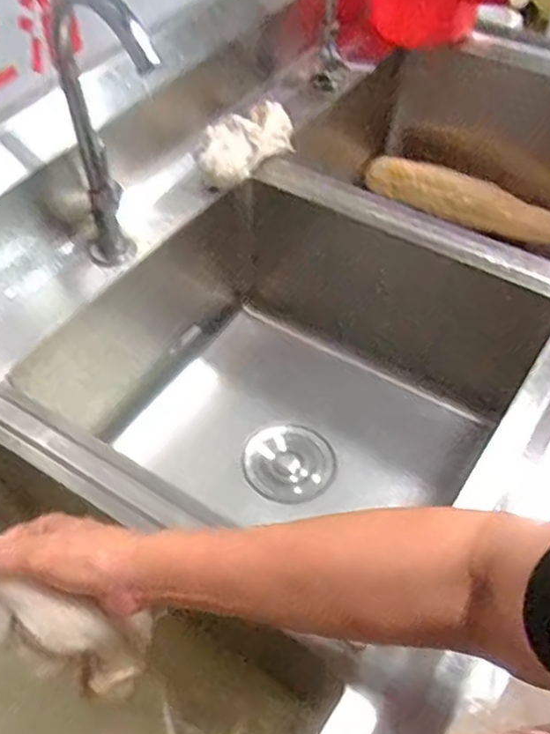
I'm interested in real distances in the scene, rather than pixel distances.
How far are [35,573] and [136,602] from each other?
66 millimetres

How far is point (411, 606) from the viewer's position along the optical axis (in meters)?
0.359

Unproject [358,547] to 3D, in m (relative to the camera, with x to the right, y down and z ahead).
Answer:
(0.046, 0.101, 0.368)

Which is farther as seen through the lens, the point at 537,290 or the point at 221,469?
the point at 221,469

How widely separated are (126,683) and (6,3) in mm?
593

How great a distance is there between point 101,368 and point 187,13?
44.2 cm

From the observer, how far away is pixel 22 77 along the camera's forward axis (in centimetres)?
66.3

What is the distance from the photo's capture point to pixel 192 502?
1.745ft

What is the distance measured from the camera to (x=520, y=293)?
28.34 inches

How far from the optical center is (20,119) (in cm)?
64.2

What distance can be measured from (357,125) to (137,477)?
2.547 ft

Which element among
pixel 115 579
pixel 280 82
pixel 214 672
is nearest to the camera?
pixel 115 579

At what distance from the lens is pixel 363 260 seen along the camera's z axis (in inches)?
32.27

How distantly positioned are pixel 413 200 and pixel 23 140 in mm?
703

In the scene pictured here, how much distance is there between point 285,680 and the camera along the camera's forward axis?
1.841ft

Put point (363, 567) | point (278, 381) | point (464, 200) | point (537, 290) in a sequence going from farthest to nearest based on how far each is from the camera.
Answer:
point (464, 200) → point (278, 381) → point (537, 290) → point (363, 567)

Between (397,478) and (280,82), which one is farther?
(280,82)

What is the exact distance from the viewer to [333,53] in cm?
94.8

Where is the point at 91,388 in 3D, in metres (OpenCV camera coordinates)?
(-0.196, 0.024, 0.714)

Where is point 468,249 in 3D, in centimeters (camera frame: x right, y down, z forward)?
(20.6, -12.3, 73.3)

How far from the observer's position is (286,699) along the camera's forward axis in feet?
1.830

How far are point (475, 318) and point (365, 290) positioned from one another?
140 millimetres

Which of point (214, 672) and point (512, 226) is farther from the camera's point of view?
point (512, 226)
